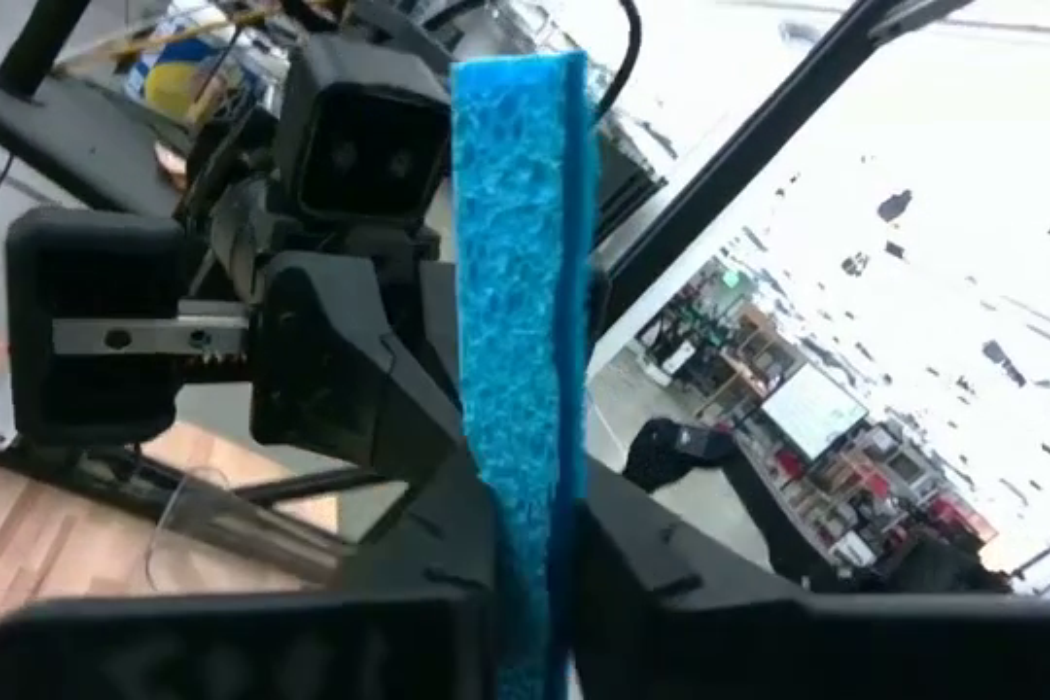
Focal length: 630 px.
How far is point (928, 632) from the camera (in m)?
0.036
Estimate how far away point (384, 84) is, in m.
0.191
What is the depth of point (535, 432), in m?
0.082
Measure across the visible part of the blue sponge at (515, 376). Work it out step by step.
Actual size ≈ 1.6 cm
Opposite edges: (461, 376), (582, 376)
Size in the image = 582 - 461 = 121 px
